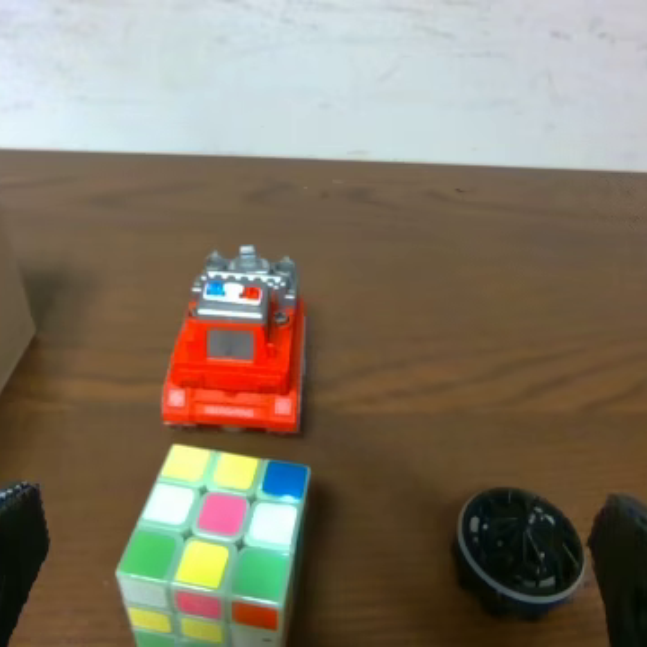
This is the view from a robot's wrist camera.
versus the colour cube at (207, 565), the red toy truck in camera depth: farther
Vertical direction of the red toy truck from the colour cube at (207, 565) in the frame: up
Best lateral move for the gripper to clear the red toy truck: right.
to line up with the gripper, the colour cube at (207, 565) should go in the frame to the right.
